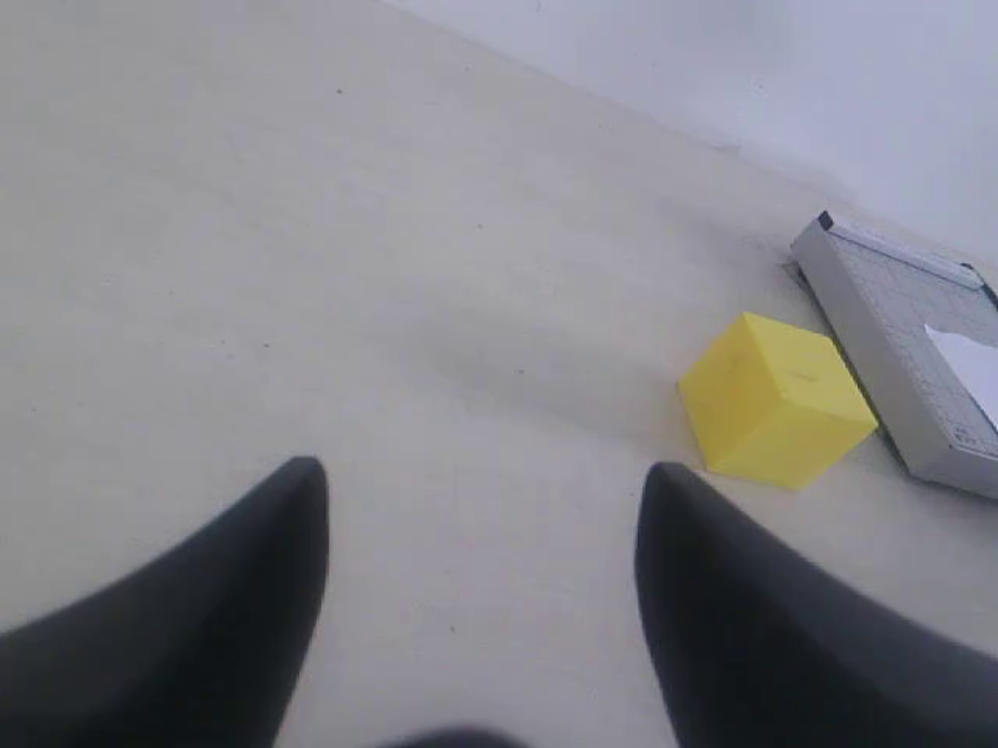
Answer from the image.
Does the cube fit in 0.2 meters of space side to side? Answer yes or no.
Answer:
yes
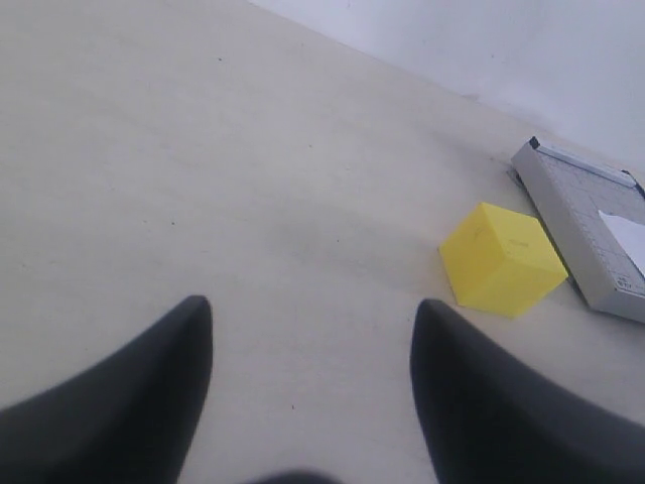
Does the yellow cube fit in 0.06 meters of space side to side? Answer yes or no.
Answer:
no
